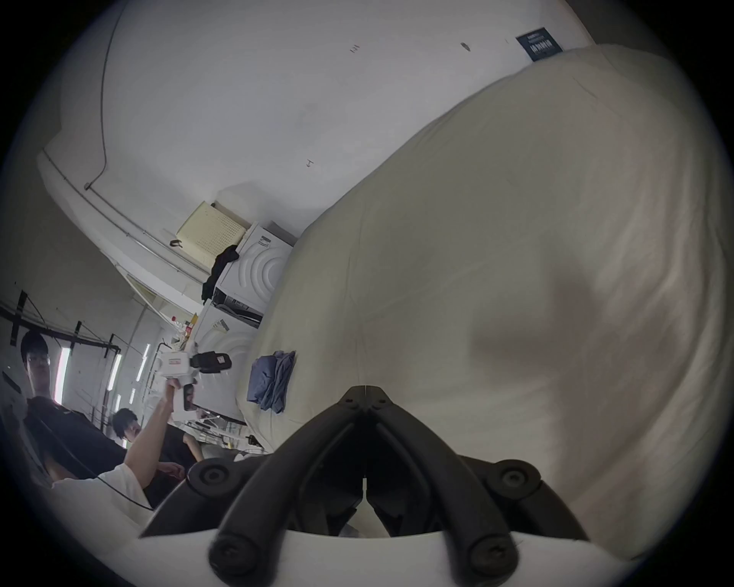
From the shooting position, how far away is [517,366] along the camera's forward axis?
0.16 m

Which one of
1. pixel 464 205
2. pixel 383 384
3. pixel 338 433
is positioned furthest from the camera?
pixel 464 205

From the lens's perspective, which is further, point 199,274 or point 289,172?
point 199,274

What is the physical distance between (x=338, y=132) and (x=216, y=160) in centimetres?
89.4

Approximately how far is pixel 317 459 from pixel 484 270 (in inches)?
9.91

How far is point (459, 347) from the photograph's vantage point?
8.57 inches

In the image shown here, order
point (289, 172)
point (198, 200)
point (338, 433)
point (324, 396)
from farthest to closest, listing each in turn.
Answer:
point (198, 200) > point (289, 172) > point (324, 396) > point (338, 433)

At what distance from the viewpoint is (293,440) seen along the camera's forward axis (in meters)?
0.06

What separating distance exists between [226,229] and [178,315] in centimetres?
133.8

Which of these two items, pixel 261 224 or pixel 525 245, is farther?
pixel 261 224

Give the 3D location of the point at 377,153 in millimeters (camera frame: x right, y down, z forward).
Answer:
(51, -689, 919)

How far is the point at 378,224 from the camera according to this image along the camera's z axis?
0.53m

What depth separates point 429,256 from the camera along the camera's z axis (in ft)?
1.05

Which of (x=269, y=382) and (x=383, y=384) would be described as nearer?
(x=383, y=384)

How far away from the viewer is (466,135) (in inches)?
16.00

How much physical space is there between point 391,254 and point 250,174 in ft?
4.21

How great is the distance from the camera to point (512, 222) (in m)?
0.23

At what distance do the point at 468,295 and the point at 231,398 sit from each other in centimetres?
125.3

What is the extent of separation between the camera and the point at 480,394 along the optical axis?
17.4 cm

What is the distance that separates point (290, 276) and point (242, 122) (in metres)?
0.94

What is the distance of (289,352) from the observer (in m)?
0.56

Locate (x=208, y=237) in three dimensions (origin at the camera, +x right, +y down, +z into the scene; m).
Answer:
(-1.144, -0.406, 1.269)

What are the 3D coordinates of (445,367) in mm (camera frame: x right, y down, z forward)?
(85, 80, 218)
